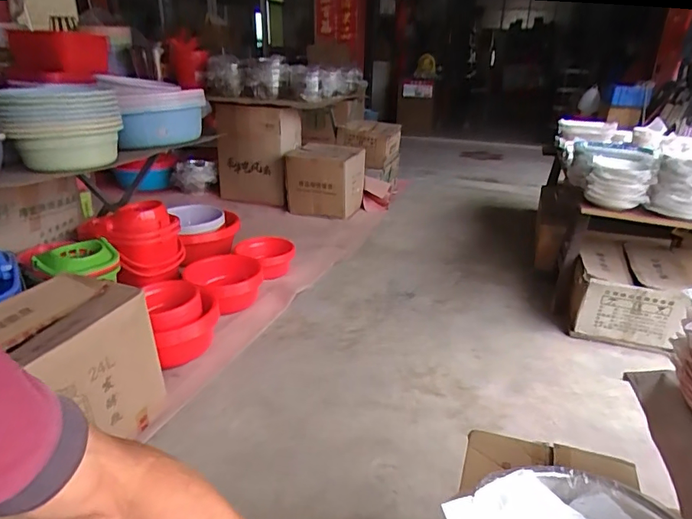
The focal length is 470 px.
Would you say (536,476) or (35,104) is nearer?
(536,476)

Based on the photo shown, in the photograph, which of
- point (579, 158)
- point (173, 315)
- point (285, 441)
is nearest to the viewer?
point (285, 441)

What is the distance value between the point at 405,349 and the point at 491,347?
1.180ft

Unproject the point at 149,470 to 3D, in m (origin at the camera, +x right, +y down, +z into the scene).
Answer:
(-0.141, 0.152, 0.346)

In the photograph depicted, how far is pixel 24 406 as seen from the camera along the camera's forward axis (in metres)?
0.277

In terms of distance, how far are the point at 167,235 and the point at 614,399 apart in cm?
167.3

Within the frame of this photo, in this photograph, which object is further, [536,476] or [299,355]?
[299,355]

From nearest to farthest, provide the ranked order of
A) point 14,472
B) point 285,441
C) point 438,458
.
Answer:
1. point 14,472
2. point 438,458
3. point 285,441

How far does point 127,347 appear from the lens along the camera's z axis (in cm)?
131.6

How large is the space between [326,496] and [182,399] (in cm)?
59.7

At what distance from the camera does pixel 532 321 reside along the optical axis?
205.7cm

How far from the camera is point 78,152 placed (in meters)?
1.289

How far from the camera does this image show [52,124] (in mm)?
1302

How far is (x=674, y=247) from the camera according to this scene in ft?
6.861

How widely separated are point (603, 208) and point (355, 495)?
1.360 m

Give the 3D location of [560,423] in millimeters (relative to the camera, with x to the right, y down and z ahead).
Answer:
(681, 521, 1466)

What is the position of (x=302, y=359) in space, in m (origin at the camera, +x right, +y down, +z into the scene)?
(-0.159, 0.373, 1.770)

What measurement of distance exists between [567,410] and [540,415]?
9.4 centimetres

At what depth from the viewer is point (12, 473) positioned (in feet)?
0.858

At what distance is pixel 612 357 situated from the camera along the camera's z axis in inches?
67.98

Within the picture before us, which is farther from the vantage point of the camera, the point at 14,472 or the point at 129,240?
the point at 129,240

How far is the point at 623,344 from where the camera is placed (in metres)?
1.807

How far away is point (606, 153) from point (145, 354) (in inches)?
75.52
